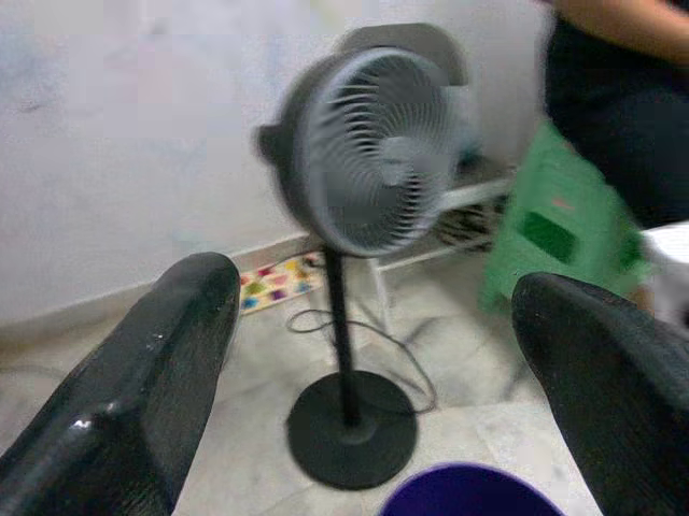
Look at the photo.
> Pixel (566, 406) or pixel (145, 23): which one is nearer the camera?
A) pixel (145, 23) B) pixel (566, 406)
B) pixel (566, 406)
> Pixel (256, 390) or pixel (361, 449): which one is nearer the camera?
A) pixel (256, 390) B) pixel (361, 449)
B) pixel (361, 449)
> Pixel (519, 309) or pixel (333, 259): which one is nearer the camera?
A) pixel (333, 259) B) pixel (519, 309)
B) pixel (519, 309)
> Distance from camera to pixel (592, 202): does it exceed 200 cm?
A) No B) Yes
A) No
